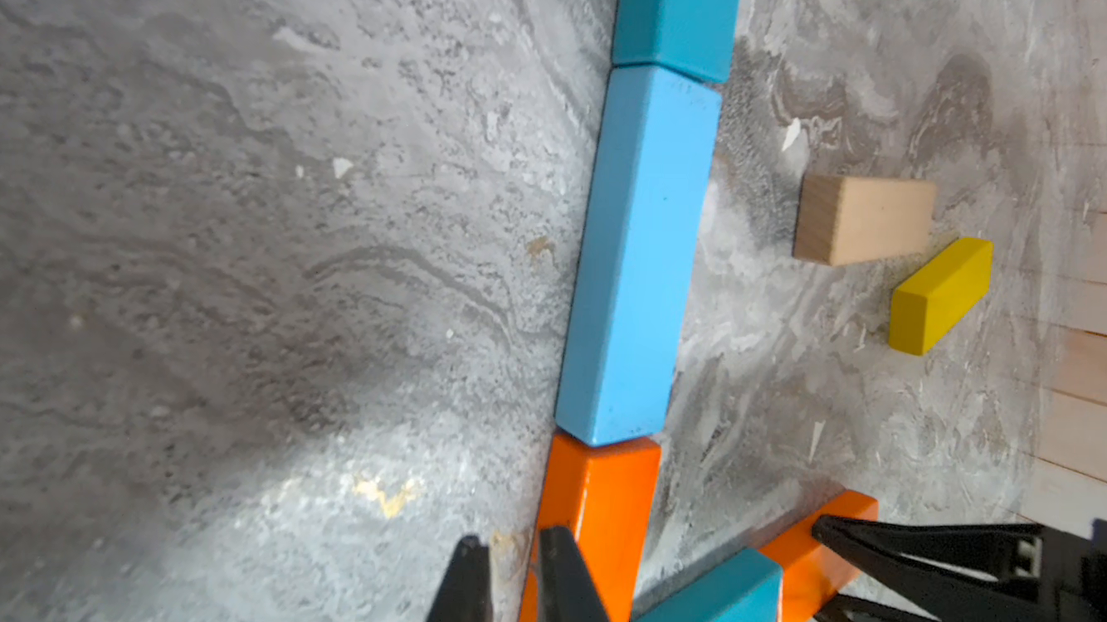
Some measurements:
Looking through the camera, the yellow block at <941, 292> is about 26.8 centimetres away.
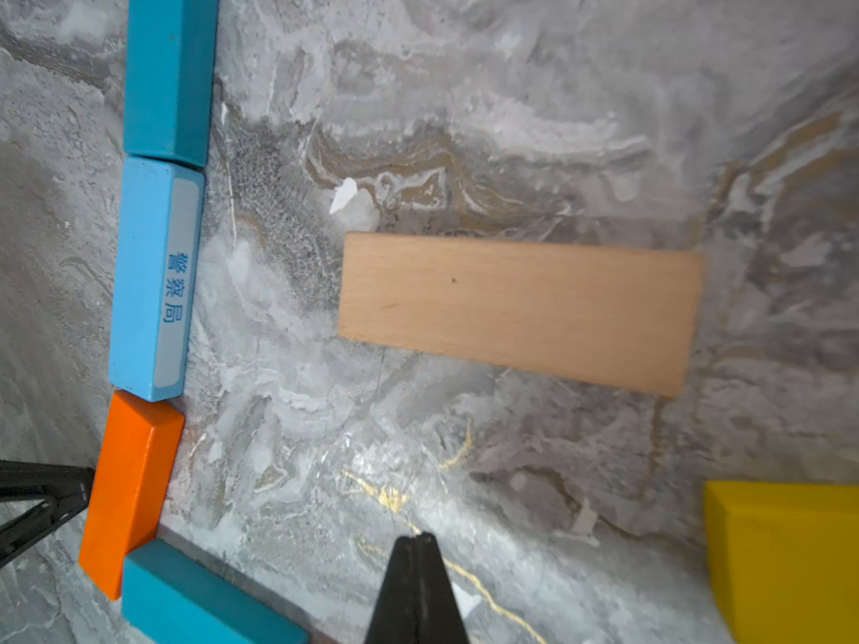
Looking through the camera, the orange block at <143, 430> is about 15.6 centimetres away.
